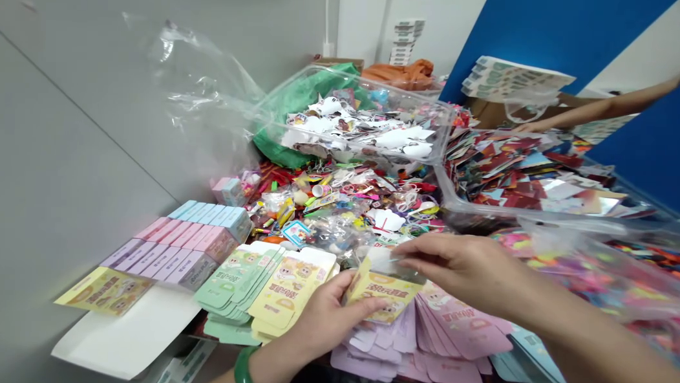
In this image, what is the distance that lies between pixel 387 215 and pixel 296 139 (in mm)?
354

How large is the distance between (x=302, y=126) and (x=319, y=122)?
0.05m

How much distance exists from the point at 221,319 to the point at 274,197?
0.34 metres

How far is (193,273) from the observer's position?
0.27m

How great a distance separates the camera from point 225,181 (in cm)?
48.3

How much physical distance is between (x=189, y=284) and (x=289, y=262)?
6.10 inches

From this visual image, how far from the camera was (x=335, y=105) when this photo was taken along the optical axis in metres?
0.62

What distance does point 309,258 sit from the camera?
0.32 metres

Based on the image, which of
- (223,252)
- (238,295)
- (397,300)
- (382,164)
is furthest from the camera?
(382,164)

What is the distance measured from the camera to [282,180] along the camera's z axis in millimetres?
599

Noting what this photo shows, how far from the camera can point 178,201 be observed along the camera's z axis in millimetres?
393

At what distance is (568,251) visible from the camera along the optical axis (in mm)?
305

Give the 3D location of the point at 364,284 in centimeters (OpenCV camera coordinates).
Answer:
(2.7, 13.9, 21.9)

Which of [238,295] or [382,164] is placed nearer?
[238,295]

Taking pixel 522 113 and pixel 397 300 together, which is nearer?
pixel 397 300

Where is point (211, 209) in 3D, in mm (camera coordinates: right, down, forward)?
(-262, 49, 383)

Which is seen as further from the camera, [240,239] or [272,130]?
[272,130]

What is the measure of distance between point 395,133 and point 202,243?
1.696 ft

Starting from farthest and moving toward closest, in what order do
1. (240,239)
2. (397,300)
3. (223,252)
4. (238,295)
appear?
(240,239) → (223,252) → (238,295) → (397,300)

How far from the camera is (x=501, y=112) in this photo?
37.98 inches

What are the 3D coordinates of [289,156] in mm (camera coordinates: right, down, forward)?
(-160, -140, 628)

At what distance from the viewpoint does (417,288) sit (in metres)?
0.22

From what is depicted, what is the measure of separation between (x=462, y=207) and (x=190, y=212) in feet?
1.74
